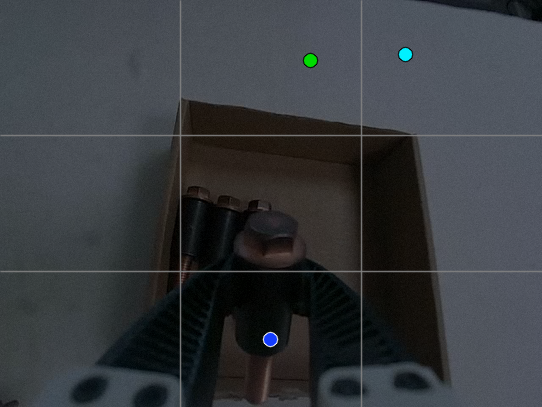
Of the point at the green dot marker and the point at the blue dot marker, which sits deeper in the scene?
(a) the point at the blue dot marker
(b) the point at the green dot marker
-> b
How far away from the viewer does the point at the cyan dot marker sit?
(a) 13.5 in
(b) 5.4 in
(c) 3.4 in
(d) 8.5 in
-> a
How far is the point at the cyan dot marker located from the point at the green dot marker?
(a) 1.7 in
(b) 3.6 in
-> b
